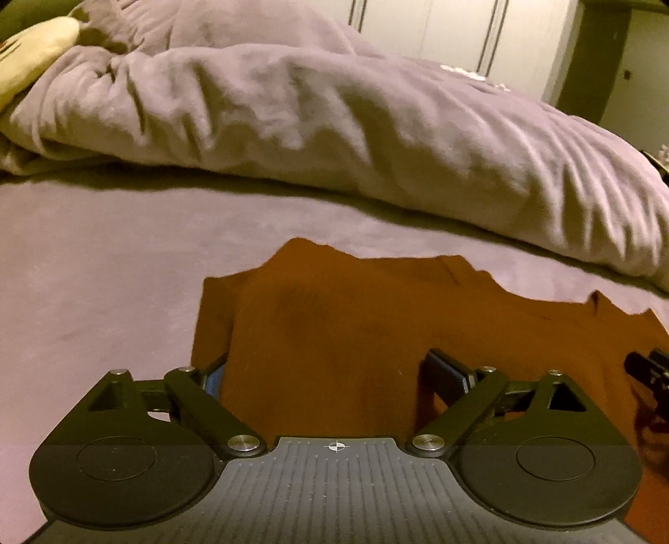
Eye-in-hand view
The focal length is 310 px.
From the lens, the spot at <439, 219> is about 30.3 cm away.
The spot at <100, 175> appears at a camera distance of 28.3 cm.
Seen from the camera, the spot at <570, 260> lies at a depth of 29.1 cm.
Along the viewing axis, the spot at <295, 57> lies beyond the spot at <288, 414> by 12.2 cm.
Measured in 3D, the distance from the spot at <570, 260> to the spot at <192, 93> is 44.3 cm.
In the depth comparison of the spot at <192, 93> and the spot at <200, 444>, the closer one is the spot at <200, 444>.
